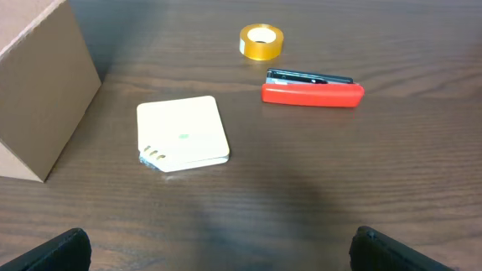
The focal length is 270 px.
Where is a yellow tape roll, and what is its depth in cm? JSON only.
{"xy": [261, 36], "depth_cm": 35.0}
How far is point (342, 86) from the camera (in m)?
0.277
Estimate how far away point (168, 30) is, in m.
0.385
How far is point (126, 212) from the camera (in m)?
0.220
